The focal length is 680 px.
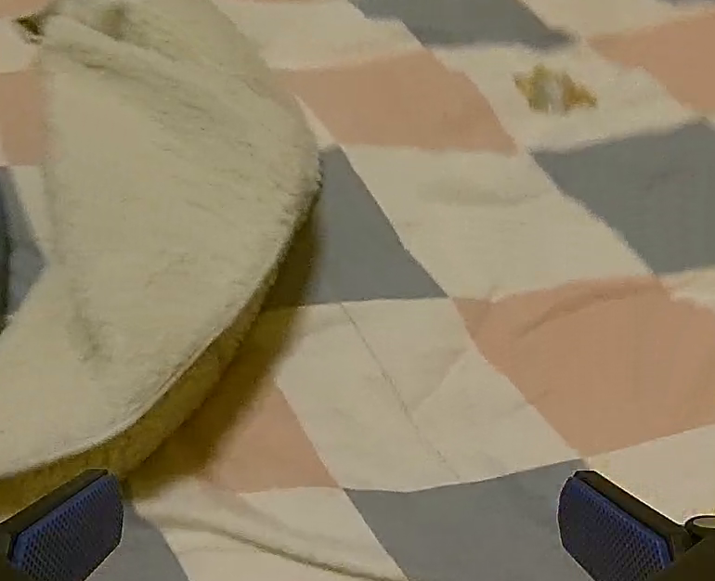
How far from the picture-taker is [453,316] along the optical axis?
0.403 meters

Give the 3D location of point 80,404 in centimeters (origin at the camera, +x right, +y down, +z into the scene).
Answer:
(-14.2, 5.8, 33.0)

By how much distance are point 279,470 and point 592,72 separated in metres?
0.365

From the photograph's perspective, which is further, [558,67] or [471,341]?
[558,67]

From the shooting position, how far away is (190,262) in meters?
0.363

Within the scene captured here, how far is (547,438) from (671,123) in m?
0.247

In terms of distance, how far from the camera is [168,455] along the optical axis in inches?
15.25

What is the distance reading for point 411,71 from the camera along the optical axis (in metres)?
0.518

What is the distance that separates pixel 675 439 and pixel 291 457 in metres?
0.208

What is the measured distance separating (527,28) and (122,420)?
1.422 ft

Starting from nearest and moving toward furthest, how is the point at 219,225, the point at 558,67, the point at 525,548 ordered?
the point at 525,548 < the point at 219,225 < the point at 558,67

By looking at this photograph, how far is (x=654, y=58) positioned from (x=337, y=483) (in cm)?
39.0

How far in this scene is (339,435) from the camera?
375 millimetres

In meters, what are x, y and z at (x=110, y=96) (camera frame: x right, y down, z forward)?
(-0.170, -0.135, 0.440)

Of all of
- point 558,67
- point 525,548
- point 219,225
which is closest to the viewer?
point 525,548

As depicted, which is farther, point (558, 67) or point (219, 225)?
point (558, 67)

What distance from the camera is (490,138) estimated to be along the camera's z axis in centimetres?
47.0

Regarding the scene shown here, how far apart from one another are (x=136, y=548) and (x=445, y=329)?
0.220m

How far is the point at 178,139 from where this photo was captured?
411mm

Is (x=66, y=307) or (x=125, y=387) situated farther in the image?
(x=66, y=307)

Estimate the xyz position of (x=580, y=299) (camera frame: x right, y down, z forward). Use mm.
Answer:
(131, 5, 388)

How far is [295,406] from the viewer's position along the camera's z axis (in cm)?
38.9

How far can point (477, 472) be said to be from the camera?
1.142 feet
